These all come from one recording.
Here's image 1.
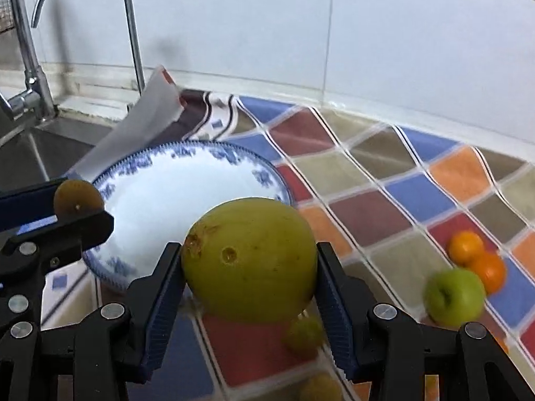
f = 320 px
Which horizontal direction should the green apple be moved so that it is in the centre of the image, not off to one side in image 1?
left

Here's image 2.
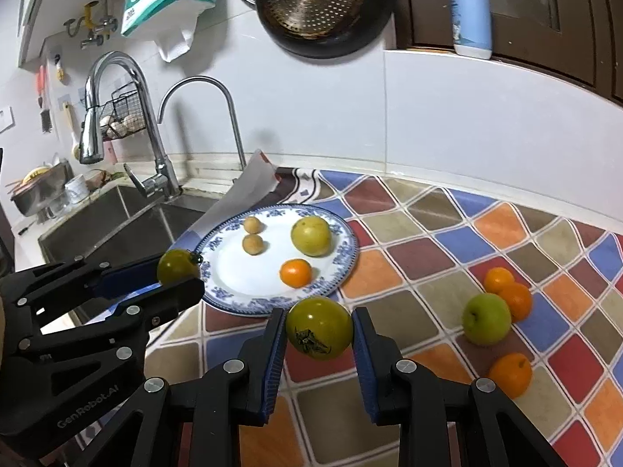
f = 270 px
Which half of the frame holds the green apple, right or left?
right

